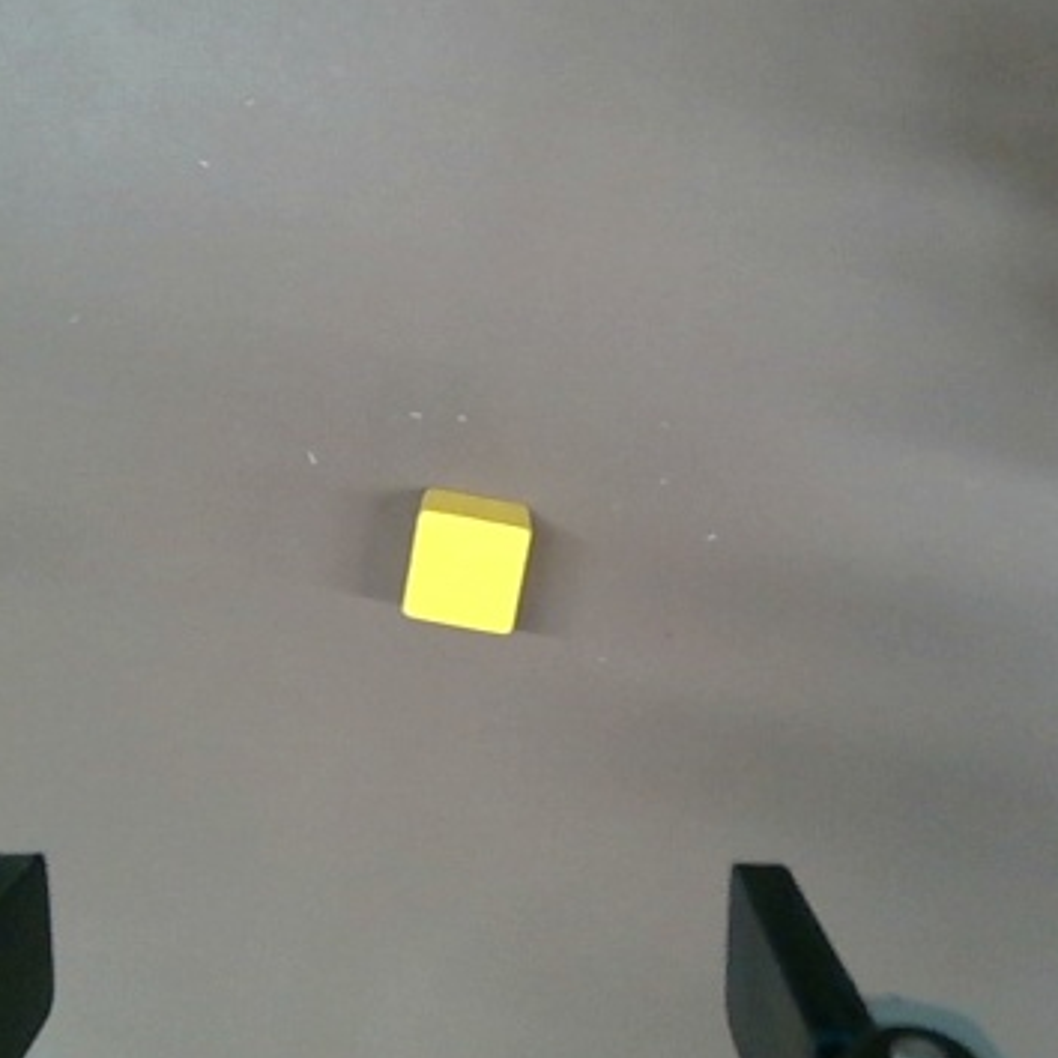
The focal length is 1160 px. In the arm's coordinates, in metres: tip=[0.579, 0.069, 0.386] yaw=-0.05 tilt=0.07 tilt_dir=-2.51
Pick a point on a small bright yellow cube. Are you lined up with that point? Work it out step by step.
Small bright yellow cube: at (473, 539)
Where the gripper would land: (490, 466)
Error right in the picture ≈ -0.007 m
Error up in the picture ≈ -0.024 m
Picture right, in the arm's axes = (cos(yaw), sin(yaw)) = (cos(-0.05), sin(-0.05)) = (0.999, -0.050)
Picture up, in the arm's axes = (-sin(yaw), cos(yaw)) = (0.050, 0.999)
Move = error right · picture right + error up · picture up = -0.007 · (0.999, -0.050) + (-0.024) · (0.050, 0.999) = (-0.008, -0.024) m
Goal = tip + move = (0.579, 0.069) + (-0.008, -0.024) = (0.571, 0.045) m
Length of the move = √((-0.008)² + (-0.024)²) = 0.025 m
Lined up (within 0.02 m)? 0.025 ≥ 0.02, so no
